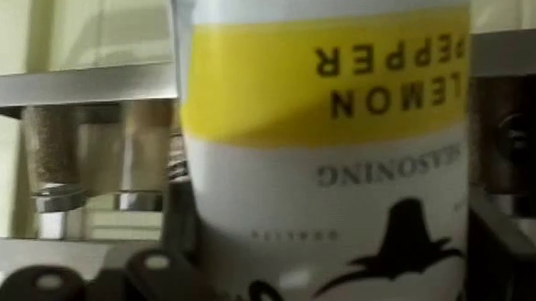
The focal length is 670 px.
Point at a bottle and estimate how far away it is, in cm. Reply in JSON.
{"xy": [327, 94], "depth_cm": 12.4}
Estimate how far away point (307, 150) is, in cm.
12.7
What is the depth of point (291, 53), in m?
0.124
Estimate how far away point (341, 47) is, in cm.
12.2
